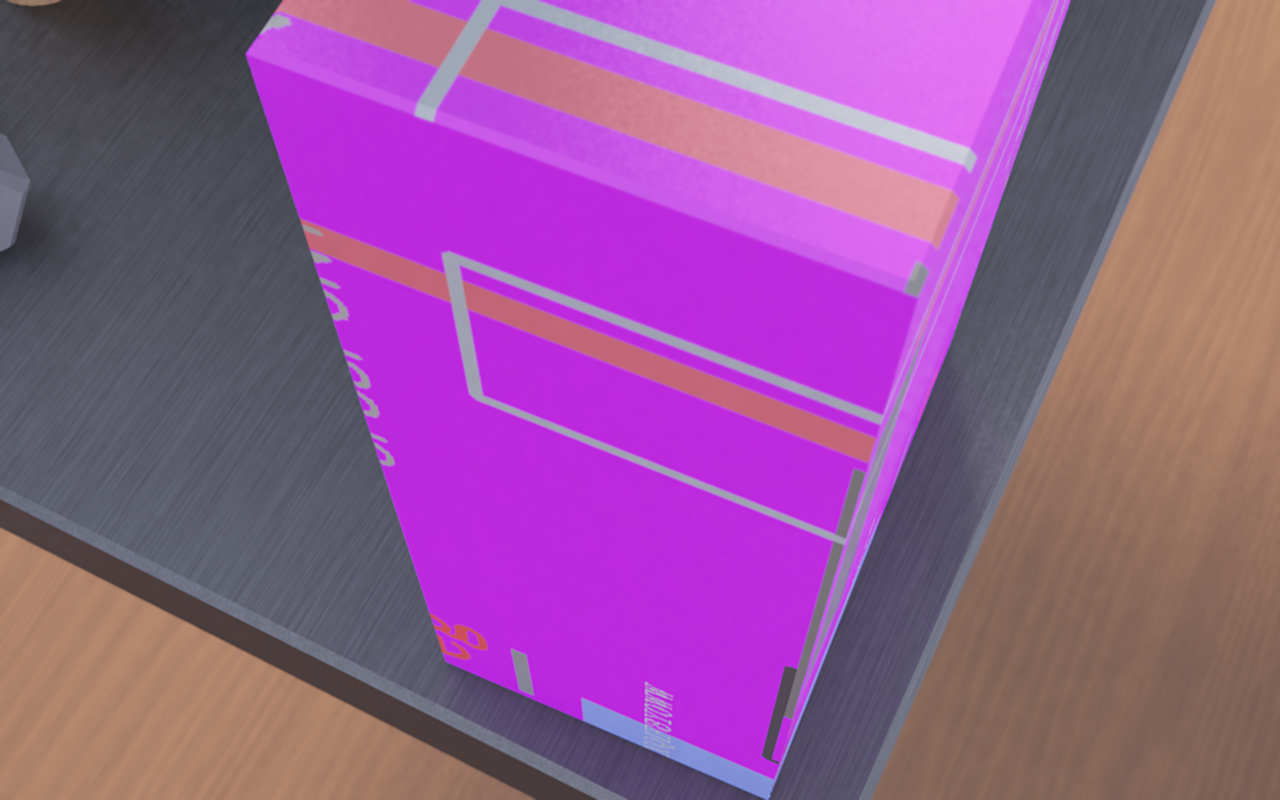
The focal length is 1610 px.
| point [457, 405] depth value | 192 mm |
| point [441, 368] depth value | 185 mm |
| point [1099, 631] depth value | 1253 mm |
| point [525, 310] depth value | 164 mm |
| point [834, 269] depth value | 134 mm |
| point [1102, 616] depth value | 1258 mm |
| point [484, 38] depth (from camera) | 144 mm |
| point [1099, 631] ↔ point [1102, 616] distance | 13 mm |
